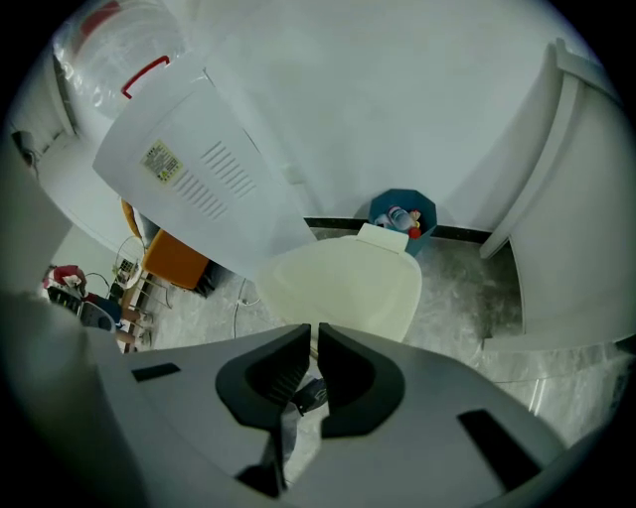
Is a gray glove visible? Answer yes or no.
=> No
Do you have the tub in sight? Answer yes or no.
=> Yes
